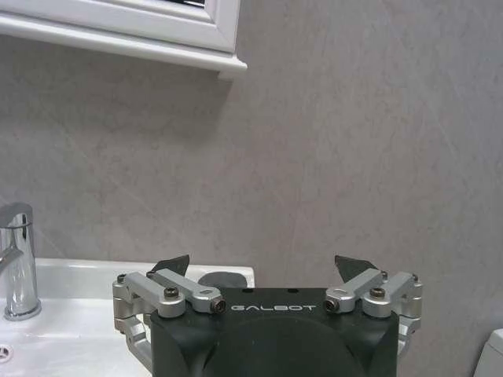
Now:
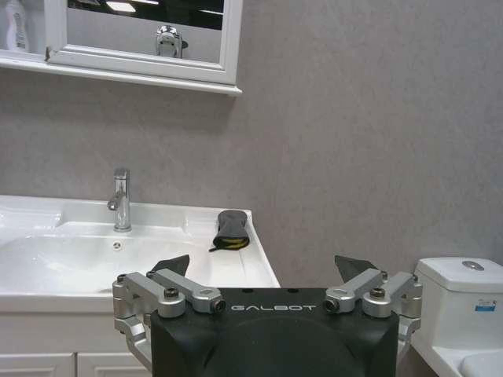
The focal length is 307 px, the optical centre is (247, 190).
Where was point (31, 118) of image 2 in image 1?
out of view
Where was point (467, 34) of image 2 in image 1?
out of view
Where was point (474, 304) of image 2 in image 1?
out of view
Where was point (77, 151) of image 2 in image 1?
out of view
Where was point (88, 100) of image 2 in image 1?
out of view
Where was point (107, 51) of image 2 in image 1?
out of view
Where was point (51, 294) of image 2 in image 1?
out of view
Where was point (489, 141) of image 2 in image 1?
out of view
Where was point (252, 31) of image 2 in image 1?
out of view
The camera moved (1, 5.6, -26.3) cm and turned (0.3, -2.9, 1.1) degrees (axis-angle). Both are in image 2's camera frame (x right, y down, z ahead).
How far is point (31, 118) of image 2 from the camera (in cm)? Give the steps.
Same point in image 1: out of view, so can't triangulate
Depth by eye ≈ 74.6 cm
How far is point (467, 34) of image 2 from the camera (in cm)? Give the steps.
Same point in image 1: out of view, so can't triangulate
Depth by eye ≈ 83.9 cm
